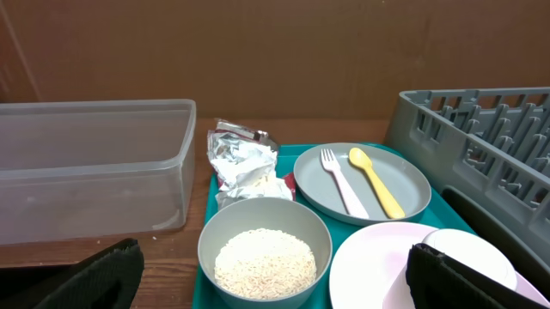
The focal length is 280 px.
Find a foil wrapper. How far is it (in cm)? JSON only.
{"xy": [243, 148], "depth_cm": 38.8}
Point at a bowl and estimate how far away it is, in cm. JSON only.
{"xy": [260, 213], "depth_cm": 30.3}
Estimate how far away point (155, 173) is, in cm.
26.6
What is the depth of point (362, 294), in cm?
25.0
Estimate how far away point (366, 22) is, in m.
0.540
